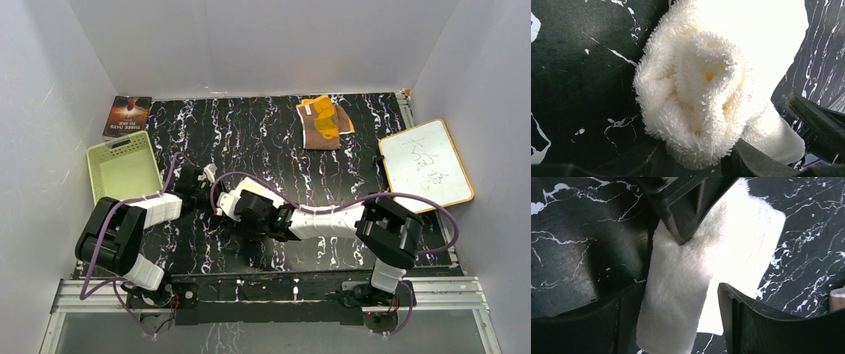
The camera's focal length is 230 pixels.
From the camera, how far is the cream-white towel near <696, 90>?
104 mm
From the camera, how far is the spot at <842, 145>?
131 mm
From the camera, how far is the spot at <573, 23>?
91 mm
